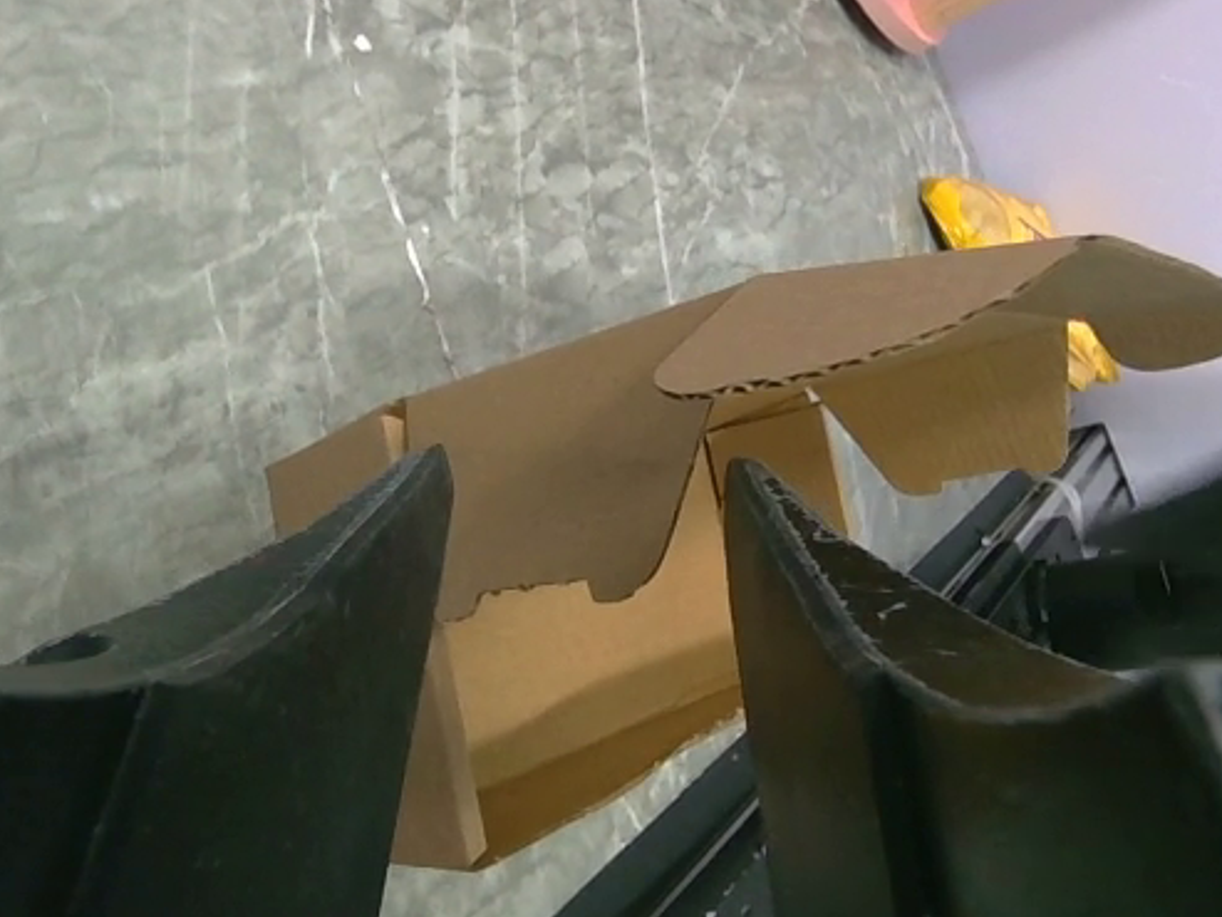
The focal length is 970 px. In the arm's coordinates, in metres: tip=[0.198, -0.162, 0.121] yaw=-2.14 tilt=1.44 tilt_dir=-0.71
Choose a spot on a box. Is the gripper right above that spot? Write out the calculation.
Box: at (576, 501)
Where the gripper would land: (225, 595)
Offset right in the picture ≈ 0.015 m
Offset up in the picture ≈ 0.004 m
Picture right, in the arm's axes = (cos(yaw), sin(yaw)) = (cos(-2.14), sin(-2.14)) = (-0.539, -0.842)
Picture up, in the arm's axes = (-sin(yaw), cos(yaw)) = (0.842, -0.539)
Move = offset right * picture right + offset up * picture up = 0.015 * (-0.539, -0.842) + 0.004 * (0.842, -0.539) = (-0.005, -0.015) m
Target = tip + move = (0.198, -0.162) + (-0.005, -0.015) = (0.193, -0.177) m
Distance to move = sqrt((-0.005)^2 + (-0.015)^2) = 0.016 m
Lined up (within 0.02 m)? 0.016 < 0.02, so yes
